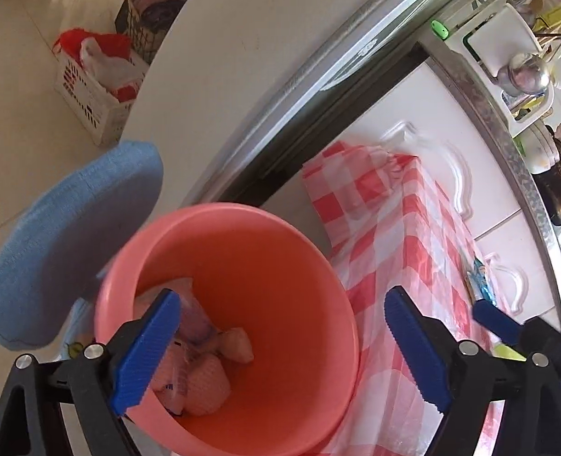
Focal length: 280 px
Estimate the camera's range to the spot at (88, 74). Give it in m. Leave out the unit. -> 0.592
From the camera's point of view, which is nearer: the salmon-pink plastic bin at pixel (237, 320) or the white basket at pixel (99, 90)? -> salmon-pink plastic bin
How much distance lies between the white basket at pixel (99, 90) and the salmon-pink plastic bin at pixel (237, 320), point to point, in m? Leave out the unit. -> 0.726
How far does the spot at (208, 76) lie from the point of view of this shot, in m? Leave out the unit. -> 0.317
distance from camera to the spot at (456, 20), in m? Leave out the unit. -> 0.350
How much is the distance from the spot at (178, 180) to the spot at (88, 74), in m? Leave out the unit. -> 0.586
